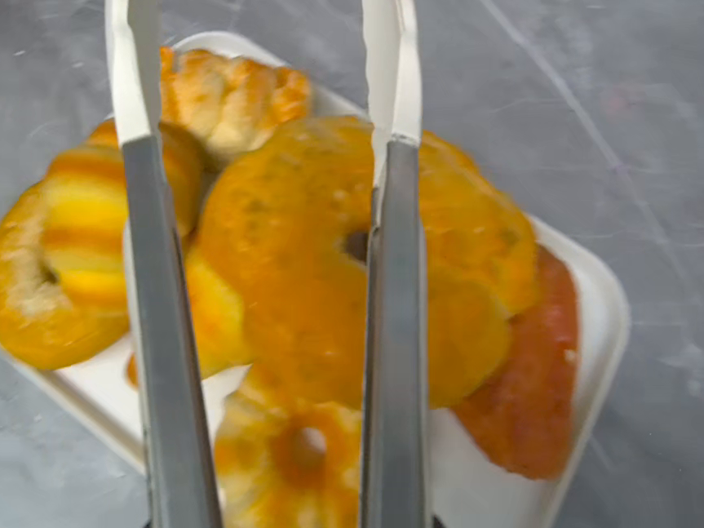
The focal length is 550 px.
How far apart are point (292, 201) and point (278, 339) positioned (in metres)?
0.056

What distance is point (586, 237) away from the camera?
34.4 cm

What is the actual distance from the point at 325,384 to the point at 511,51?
0.274 metres

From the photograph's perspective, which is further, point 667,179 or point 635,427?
point 667,179

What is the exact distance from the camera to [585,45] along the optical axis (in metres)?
0.392

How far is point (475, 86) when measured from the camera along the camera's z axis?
14.54 inches

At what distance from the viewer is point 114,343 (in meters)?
0.281

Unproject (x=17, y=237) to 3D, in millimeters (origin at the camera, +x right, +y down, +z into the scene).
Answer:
(-168, -13, 258)

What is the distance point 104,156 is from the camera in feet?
0.747

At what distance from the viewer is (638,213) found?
0.355 metres

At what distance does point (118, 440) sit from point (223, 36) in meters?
0.230

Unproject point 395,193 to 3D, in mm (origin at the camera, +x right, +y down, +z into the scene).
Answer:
(7, -11, 92)

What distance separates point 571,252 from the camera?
328 millimetres

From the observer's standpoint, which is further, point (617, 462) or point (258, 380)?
point (617, 462)

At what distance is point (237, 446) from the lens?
9.22 inches

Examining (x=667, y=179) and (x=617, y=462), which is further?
(x=667, y=179)

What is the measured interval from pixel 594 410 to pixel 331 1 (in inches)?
11.26

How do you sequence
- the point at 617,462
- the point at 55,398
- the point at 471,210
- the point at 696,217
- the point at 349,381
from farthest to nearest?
the point at 696,217 > the point at 617,462 > the point at 55,398 > the point at 471,210 > the point at 349,381

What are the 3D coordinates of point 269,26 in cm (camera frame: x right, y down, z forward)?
(-5.7, -15.2, 36.3)

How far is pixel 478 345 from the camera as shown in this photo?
0.222 m

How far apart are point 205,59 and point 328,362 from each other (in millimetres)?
178

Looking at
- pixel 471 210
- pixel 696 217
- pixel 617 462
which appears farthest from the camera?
pixel 696 217

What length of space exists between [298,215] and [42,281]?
13.8 centimetres
